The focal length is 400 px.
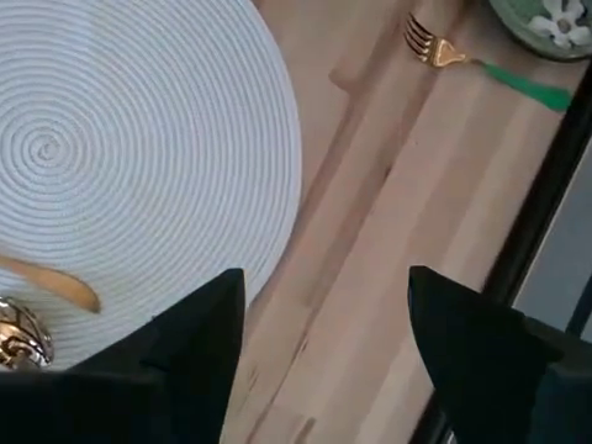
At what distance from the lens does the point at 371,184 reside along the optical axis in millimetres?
345

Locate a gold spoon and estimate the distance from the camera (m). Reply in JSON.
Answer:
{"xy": [6, 332], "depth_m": 0.255}

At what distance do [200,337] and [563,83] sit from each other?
459mm

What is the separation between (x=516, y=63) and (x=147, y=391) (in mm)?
436

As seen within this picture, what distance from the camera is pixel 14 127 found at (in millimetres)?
263

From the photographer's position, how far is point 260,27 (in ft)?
1.01

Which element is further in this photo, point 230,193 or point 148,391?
point 230,193

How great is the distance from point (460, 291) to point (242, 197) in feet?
0.78

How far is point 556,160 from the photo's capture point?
39.1cm

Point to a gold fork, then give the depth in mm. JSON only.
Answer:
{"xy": [449, 53], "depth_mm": 358}

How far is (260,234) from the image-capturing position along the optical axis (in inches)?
12.48

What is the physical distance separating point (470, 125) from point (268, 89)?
0.627 feet

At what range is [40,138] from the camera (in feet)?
0.88

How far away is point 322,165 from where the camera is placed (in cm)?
33.1

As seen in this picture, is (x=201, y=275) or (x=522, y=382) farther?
(x=201, y=275)

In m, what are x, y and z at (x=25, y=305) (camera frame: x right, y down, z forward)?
(-0.188, 0.058, 0.271)

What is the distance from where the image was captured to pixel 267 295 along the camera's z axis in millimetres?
324

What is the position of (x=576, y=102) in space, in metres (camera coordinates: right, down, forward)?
(0.276, -0.117, 0.399)

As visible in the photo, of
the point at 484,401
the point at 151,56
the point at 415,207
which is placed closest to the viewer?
the point at 484,401
